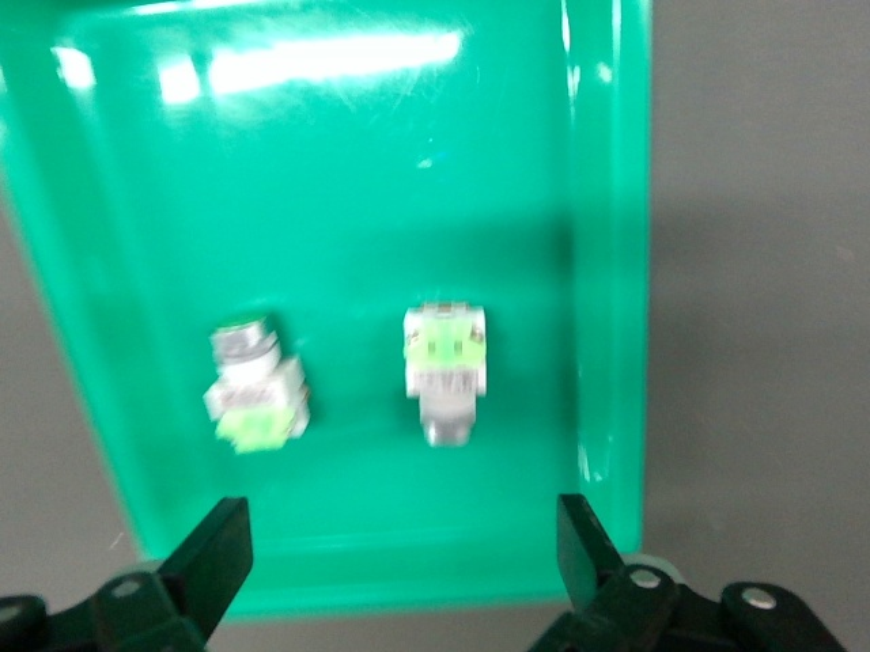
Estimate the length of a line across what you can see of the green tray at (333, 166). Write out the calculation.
Physical size ≈ 26.5 cm
Edge pixels: (48, 307), (645, 307)
Size in pixels = 645 − 48 = 597 px
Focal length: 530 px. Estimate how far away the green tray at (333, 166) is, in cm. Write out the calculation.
Distance from the camera = focal length × physical size / size in pixels = 530 × 26.5 / 597 = 23.5 cm
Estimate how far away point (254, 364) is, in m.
0.246
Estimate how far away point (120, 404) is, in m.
0.254
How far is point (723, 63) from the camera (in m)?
0.223
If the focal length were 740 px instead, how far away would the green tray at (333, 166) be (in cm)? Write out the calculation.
Distance from the camera = focal length × physical size / size in pixels = 740 × 26.5 / 597 = 32.8 cm
